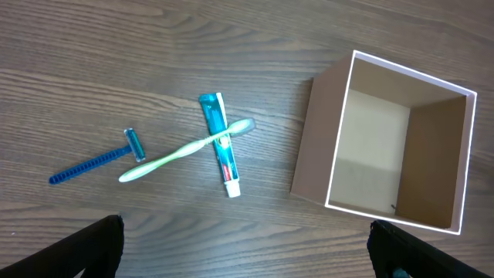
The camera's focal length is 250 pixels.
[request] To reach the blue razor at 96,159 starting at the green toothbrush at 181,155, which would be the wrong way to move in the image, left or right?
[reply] Right.
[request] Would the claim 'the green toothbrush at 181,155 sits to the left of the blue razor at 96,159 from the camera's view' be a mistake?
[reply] Yes.
